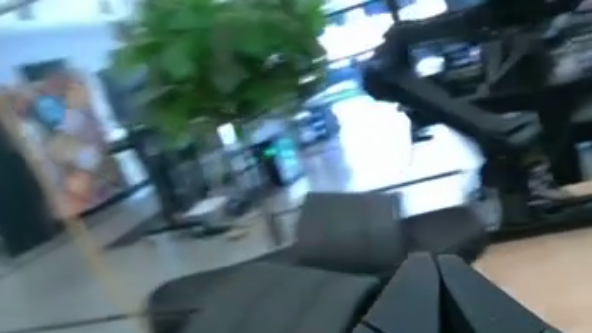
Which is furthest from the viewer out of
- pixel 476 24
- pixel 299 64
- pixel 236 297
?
pixel 476 24

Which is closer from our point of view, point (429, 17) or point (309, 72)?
point (309, 72)

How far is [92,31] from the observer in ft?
16.342

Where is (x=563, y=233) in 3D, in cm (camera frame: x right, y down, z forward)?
(36.3, 9.0, 70.2)

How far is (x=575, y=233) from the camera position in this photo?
2.261 feet

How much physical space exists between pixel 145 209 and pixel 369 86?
14.911 ft

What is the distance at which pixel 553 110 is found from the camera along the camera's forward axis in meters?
0.989

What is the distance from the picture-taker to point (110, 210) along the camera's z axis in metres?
5.243

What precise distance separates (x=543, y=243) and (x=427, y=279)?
68.6 centimetres

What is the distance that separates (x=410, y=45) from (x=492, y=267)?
1.100 feet

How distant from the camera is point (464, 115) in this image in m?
0.748

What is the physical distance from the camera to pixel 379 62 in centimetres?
83.3

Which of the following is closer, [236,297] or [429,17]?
[236,297]

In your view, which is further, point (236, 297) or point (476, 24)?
point (476, 24)

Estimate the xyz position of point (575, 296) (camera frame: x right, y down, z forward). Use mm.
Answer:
(299, 139, 549)

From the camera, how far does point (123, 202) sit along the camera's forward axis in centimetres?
524.2

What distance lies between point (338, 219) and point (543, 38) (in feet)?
1.116

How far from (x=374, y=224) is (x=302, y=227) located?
5.7cm

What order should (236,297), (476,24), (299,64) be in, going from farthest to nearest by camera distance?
1. (476,24)
2. (299,64)
3. (236,297)

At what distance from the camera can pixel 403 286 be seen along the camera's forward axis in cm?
8.8

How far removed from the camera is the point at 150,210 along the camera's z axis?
511.4cm

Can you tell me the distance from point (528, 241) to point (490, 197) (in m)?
0.081

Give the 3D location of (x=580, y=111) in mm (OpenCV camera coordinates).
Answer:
(532, -103, 964)
